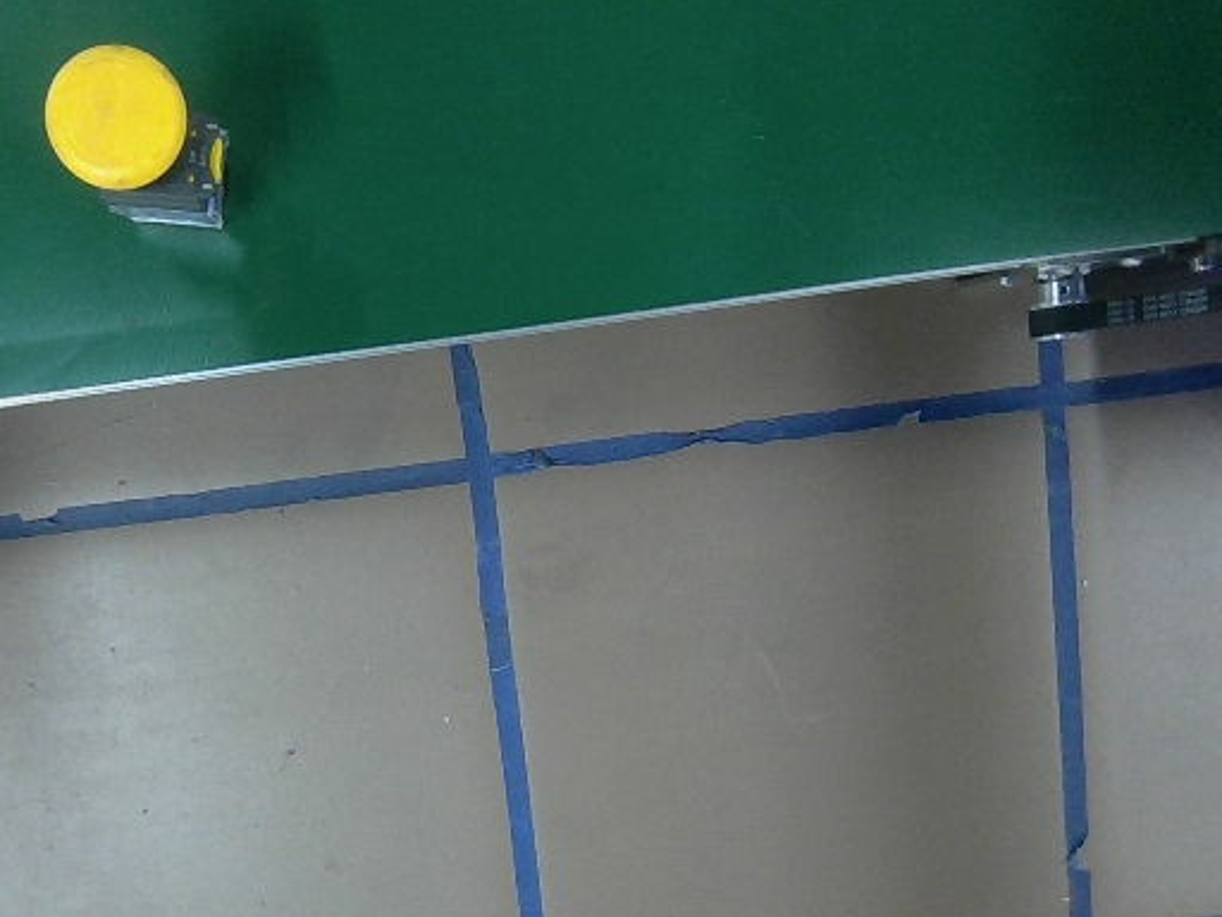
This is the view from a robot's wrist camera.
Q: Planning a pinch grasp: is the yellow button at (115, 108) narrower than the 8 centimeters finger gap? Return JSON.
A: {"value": true}
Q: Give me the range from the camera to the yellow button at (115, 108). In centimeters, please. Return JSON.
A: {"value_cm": 31.7}
